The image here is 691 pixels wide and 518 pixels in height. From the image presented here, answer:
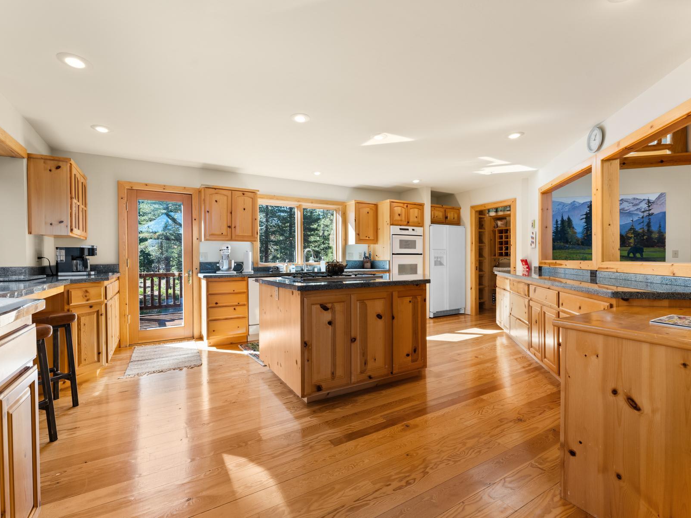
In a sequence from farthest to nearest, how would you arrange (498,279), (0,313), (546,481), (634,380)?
(498,279), (546,481), (634,380), (0,313)

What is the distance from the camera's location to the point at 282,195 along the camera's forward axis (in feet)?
17.6

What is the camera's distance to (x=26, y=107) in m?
2.66

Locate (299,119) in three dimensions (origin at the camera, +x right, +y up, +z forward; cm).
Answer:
(-45, 134, 306)

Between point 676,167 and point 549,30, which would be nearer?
point 549,30

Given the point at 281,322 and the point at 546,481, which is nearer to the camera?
the point at 546,481

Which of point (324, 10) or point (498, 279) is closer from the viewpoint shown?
point (324, 10)

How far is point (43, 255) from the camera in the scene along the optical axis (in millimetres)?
3375

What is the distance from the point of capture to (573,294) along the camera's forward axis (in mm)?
2744

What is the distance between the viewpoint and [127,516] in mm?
1360

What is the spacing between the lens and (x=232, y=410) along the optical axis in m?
2.34

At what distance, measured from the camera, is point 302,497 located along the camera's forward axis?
59.6 inches

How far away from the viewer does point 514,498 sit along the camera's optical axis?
5.10ft

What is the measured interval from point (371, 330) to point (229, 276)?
7.61 ft

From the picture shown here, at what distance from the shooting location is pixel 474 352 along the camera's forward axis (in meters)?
3.85

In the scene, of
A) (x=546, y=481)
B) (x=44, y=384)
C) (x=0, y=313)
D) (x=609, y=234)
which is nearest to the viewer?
(x=0, y=313)

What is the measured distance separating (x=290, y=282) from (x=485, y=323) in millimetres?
4261

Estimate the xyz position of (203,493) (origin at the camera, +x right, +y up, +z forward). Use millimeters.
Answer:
(-688, -1125, 1515)

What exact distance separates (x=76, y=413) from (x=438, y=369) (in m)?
3.06

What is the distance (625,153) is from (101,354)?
5238mm

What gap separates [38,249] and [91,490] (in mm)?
2904

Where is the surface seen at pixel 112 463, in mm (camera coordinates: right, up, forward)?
(-1293, -1129, 1716)

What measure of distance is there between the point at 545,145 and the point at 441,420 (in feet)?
11.2
